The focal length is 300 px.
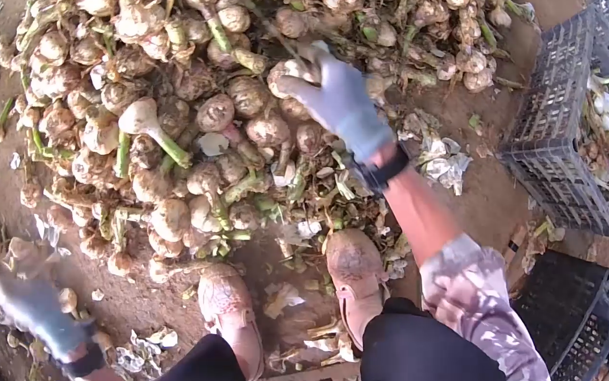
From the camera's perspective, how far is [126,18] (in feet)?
0.77

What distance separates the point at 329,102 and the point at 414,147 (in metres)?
0.30

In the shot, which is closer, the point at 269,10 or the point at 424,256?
the point at 424,256

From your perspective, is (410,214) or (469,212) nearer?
(410,214)

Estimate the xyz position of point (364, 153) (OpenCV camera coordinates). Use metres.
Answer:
(0.063, -0.039, 0.310)

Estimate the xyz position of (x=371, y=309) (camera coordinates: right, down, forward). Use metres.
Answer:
(0.117, 0.204, 0.476)

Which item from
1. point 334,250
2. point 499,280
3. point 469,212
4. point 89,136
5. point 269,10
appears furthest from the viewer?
point 469,212

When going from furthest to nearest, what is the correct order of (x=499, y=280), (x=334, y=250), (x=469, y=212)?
(x=469, y=212) > (x=334, y=250) > (x=499, y=280)

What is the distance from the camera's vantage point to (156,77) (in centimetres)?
33.8

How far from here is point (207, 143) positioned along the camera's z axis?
0.39 metres

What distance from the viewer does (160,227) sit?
1.299 ft

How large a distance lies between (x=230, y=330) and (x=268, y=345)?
0.11m

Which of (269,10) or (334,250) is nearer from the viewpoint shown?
(269,10)

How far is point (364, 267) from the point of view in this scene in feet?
1.60

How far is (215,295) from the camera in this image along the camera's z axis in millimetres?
471

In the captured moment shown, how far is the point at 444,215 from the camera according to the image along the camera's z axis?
0.988ft

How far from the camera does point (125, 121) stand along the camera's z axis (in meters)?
0.30

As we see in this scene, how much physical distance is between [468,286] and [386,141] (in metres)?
0.18

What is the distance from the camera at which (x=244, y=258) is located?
50.9 centimetres

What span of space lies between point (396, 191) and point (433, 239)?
68 millimetres

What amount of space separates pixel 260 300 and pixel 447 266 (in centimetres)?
34.5

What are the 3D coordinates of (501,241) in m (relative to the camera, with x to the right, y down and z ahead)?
(0.443, 0.109, 0.553)

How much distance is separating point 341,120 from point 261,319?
0.40m
